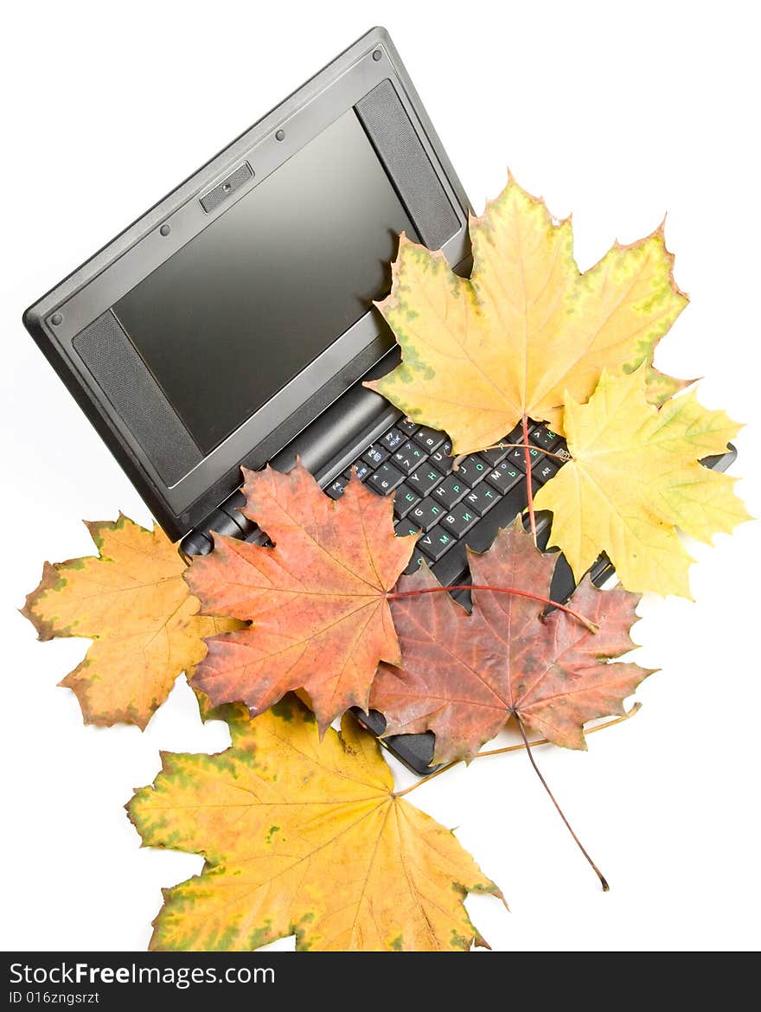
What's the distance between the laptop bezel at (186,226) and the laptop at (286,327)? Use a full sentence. A string stretched from the laptop bezel at (186,226) to the laptop at (286,327) would measure 75 millimeters.
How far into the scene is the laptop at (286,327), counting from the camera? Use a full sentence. The z-distance from the camera to the laptop at (286,327) is 783 millimeters.
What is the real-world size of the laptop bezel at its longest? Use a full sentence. End to end, the laptop bezel spans about 239 millimeters.
